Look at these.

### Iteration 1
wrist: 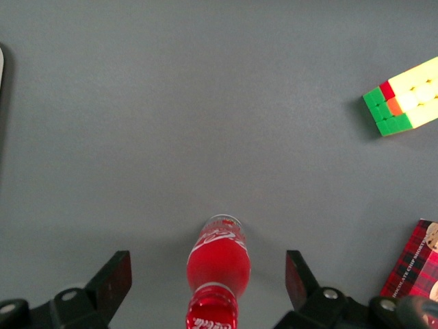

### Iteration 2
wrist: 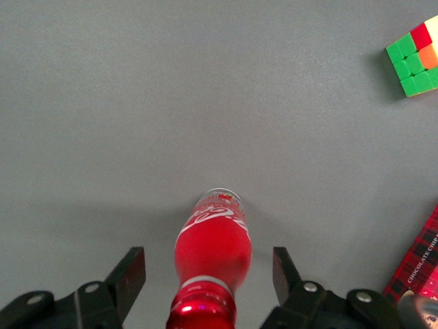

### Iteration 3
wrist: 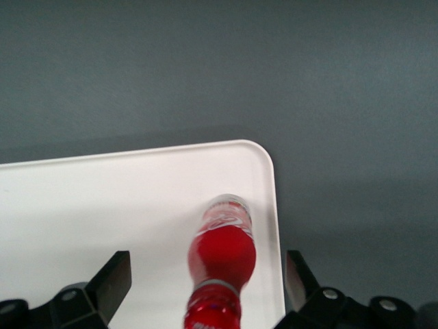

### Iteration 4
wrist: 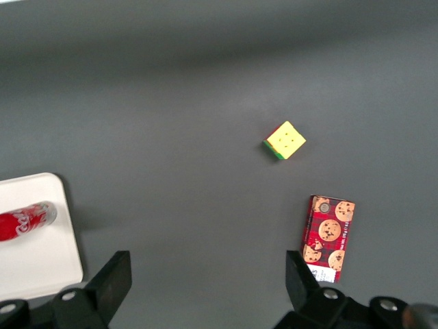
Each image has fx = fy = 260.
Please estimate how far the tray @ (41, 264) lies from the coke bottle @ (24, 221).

6 in

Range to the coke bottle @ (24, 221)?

19 in

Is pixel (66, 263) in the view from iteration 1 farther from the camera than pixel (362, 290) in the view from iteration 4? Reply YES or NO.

NO

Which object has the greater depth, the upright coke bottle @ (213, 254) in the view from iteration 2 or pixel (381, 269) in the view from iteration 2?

pixel (381, 269) in the view from iteration 2

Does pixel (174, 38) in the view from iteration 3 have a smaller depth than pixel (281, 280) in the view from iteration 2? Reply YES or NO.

NO

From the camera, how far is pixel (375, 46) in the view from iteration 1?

13 in

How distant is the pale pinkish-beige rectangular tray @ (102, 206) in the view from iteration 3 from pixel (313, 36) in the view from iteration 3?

13 in

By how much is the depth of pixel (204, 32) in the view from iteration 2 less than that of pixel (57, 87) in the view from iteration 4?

12 in

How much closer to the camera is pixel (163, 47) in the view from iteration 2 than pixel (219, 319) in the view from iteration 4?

13 in

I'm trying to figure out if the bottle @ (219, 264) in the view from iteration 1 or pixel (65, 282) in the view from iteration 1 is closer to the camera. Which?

the bottle @ (219, 264) in the view from iteration 1

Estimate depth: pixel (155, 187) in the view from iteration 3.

12 in

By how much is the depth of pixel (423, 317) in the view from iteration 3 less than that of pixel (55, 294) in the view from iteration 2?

5 in

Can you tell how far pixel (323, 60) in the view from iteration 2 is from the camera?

11 in

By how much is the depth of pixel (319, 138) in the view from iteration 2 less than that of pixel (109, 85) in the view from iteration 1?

2 in

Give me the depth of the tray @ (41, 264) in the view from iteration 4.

23 in

